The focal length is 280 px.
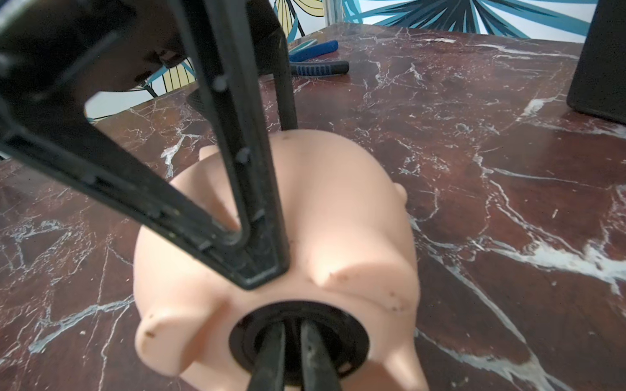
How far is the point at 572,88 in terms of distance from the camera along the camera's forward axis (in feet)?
0.802

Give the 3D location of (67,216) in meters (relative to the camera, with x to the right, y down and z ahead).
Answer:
(-0.247, 0.020, 0.266)

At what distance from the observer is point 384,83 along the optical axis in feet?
1.173

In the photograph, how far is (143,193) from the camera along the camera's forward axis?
0.063 m

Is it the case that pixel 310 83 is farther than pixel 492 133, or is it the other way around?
pixel 310 83

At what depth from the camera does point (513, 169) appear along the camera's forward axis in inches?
8.60

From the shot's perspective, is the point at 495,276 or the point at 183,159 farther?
the point at 183,159

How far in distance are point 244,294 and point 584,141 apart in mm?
275

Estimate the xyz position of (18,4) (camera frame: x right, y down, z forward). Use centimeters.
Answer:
(-4.8, -2.9, 4.0)

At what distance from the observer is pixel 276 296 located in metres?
0.081

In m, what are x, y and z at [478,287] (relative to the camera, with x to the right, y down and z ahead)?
(0.087, 0.045, 0.162)

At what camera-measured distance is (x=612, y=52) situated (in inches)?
8.37

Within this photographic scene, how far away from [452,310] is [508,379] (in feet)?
0.101

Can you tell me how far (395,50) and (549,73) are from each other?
0.636 feet

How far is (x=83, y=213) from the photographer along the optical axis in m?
0.264

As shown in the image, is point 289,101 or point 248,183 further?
point 289,101

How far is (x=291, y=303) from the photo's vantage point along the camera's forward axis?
0.083 m

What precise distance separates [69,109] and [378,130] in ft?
0.851

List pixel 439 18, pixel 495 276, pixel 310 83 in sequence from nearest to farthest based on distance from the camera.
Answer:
pixel 495 276, pixel 310 83, pixel 439 18

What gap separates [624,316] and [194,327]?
18.6 centimetres

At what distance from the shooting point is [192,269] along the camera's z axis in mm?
80

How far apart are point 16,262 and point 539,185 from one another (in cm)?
41.7

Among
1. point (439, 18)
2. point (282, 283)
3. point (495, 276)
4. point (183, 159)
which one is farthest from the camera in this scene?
point (439, 18)
